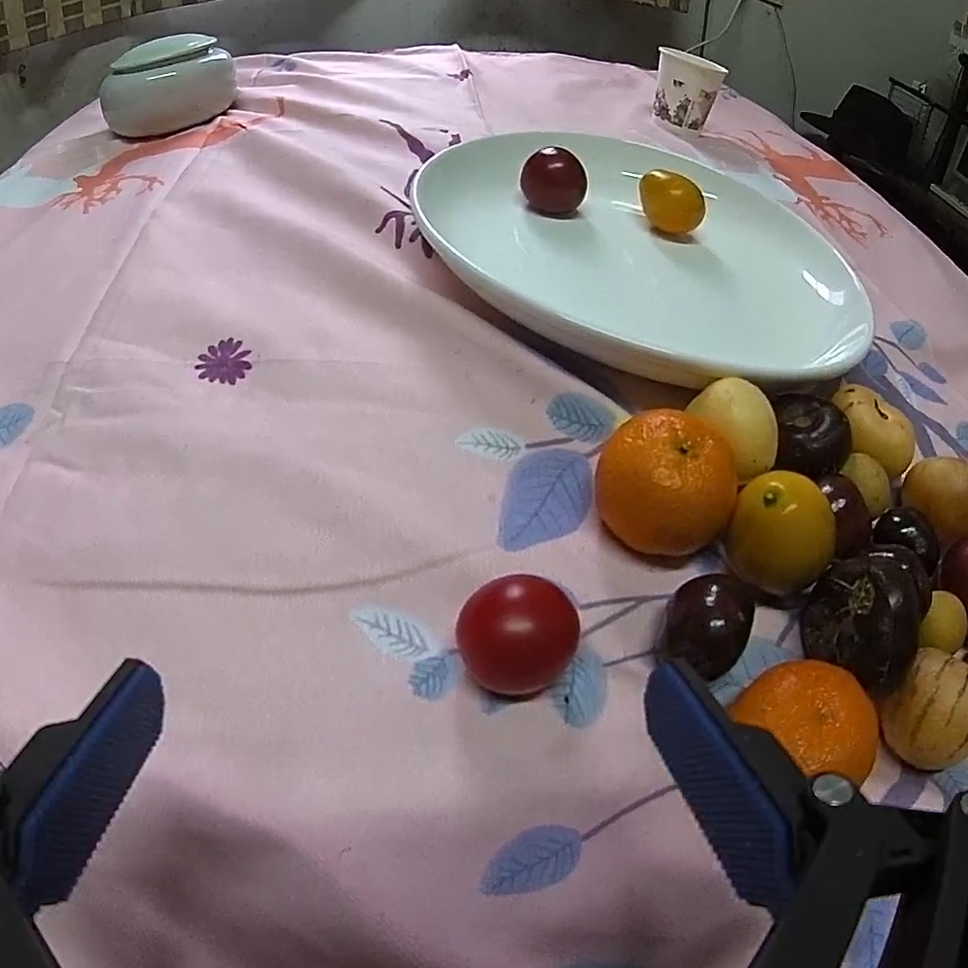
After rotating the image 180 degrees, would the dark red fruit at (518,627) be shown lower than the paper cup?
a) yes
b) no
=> b
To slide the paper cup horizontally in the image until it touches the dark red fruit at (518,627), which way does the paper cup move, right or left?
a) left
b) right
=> a
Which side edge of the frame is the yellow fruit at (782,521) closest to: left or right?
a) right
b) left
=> a
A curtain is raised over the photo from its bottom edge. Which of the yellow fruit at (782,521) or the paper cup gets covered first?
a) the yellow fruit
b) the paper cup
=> a
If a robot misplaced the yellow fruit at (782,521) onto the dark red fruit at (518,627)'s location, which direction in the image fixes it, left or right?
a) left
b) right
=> b
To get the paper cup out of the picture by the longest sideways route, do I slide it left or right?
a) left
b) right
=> a
